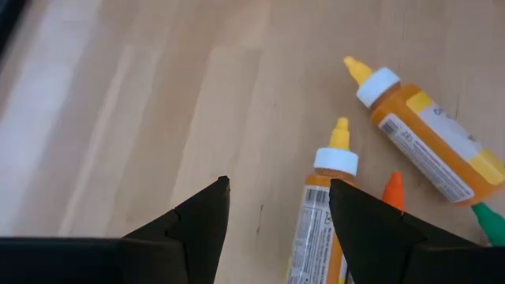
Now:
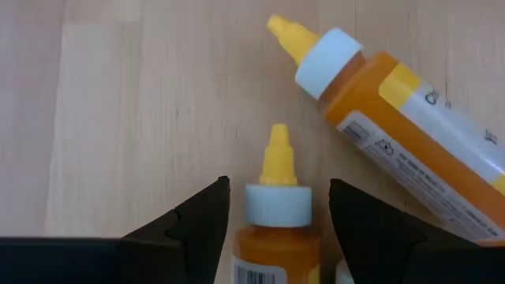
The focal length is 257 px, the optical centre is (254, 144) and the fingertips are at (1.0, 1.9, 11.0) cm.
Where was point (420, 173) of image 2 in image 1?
[426, 154]
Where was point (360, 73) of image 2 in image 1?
[396, 93]
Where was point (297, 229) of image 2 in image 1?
[347, 173]
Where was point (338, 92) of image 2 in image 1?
[381, 103]
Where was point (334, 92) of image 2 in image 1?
[379, 104]
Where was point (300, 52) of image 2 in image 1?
[361, 79]
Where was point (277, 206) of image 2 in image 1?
[336, 159]
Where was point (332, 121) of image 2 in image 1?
[376, 120]
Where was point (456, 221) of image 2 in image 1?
[447, 186]
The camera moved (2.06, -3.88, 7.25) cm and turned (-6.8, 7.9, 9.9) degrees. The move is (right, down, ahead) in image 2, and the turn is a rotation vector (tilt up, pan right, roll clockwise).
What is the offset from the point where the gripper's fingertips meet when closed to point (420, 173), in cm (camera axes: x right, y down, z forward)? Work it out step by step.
In image 1: (426, 154)
Lens distortion: small
Corrected for the turn = (426, 154) rotated by (6.8, -7.9, -9.9) degrees = (377, 99)
Disparity in y = 99 - 173 = -74 px
Pixels from centre = 99 - 144 = -45 px
Depth = (focal length × move down - pixels from centre × move ahead) / disparity = (257 × (-3.88) - (-45) × 7.25) / (-74) = (-997.16 - (-326.25)) / (-74) = -670.91 / (-74) = 9.1 cm
Right of the camera = (x - centre x) × depth / focal length = (420 - 254) × 9.1 / 257 = 5.9 cm
Down from the camera = (y - centre y) × depth / focal length = (173 - 144) × 9.1 / 257 = 1.0 cm
Offset = (right, down, depth) - fingertips = (5.9, 1.0, 9.1) - (1.0, 1.9, 11.0) = (4.9, -0.9, -1.9) cm
Between the fingers? maybe
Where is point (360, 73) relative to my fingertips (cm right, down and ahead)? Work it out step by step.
In image 1: (396, 93)
Lens distortion: small
Corrected for the turn = (396, 93) rotated by (6.8, -7.9, -9.9) degrees = (344, 44)
Disparity in y = 44 - 73 = -29 px
Pixels from centre = 44 - 144 = -100 px
Depth = (focal length × move down - pixels from centre × move ahead) / disparity = (257 × (-3.88) - (-100) × 7.25) / (-29) = (-997.16 - (-725)) / (-29) = -272.16 / (-29) = 9.4 cm
Right of the camera = (x - centre x) × depth / focal length = (360 - 254) × 9.4 / 257 = 3.9 cm
Down from the camera = (y - centre y) × depth / focal length = (73 - 144) × 9.4 / 257 = -2.6 cm
Offset = (right, down, depth) - fingertips = (3.9, -2.6, 9.4) - (1.0, 1.9, 11.0) = (2.9, -4.5, -1.6) cm
Between the fingers? no
